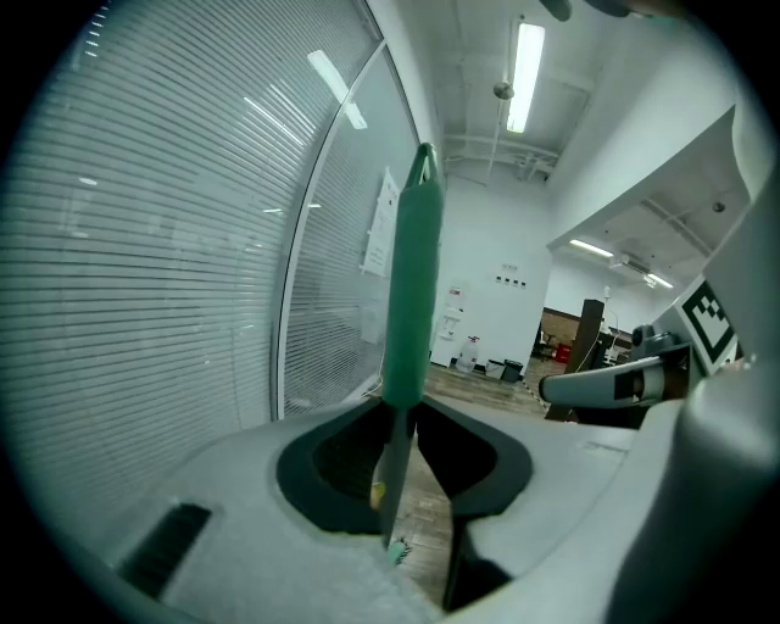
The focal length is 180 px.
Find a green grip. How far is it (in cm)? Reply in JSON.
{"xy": [421, 205], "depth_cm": 7.0}
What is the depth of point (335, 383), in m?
1.127
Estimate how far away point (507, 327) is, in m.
2.558
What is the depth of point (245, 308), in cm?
48.5
